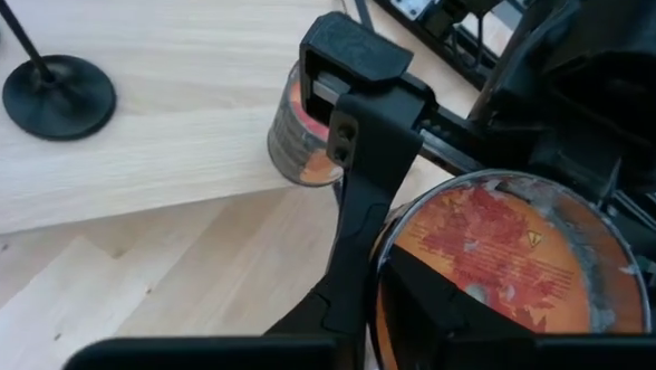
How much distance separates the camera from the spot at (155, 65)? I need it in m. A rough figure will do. Roughly 0.31 m.
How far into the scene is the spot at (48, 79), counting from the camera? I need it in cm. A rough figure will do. Roughly 25 cm.
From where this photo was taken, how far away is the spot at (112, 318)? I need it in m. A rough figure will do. Roughly 0.36 m.
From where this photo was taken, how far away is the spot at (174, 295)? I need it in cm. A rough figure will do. Roughly 39 cm.
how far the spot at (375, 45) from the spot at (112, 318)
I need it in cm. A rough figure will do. Roughly 39 cm.
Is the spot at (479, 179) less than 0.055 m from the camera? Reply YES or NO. NO.
